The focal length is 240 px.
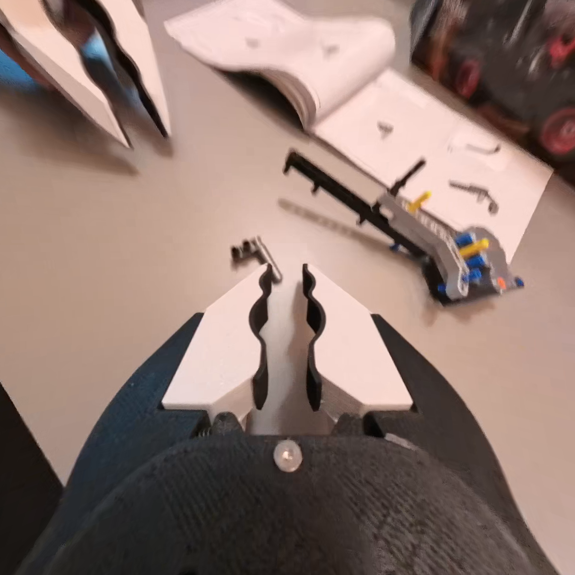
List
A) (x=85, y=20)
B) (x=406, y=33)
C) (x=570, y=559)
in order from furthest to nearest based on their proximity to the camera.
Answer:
(x=406, y=33), (x=85, y=20), (x=570, y=559)

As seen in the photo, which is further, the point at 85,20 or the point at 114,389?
the point at 85,20

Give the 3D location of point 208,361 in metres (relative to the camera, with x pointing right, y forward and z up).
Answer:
(-0.024, 0.074, -0.023)

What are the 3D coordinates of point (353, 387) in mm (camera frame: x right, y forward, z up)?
(19, 67, -28)

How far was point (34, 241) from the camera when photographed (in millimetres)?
155

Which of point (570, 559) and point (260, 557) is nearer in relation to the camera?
point (260, 557)

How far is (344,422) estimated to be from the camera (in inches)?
2.30

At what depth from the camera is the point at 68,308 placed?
145mm

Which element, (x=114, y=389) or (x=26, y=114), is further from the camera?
(x=26, y=114)

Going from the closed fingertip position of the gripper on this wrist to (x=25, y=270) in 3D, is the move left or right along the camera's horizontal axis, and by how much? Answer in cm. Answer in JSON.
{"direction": "left", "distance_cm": 16.2}

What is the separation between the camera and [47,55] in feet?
0.43

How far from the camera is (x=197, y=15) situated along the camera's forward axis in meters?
0.25

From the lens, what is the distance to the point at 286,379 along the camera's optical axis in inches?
5.69

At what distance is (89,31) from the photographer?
18.2 cm

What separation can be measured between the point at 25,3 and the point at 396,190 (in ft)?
0.73

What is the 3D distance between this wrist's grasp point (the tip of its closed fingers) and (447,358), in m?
0.12

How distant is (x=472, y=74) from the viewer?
231 millimetres

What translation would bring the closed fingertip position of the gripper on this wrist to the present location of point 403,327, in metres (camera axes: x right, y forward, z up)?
(0.078, 0.010, -0.042)

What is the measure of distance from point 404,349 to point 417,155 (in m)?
0.21

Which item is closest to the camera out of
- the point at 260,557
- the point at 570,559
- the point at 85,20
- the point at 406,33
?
the point at 260,557

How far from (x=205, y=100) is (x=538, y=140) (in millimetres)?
305

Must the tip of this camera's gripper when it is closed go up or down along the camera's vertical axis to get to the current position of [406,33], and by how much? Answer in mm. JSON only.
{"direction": "up", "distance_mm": 281}

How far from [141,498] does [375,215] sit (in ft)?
0.56

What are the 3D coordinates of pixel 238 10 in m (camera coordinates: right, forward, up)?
(-0.053, 0.261, 0.300)

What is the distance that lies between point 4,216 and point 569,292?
0.41 m

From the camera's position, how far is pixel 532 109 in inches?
8.43

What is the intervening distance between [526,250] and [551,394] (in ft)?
0.35
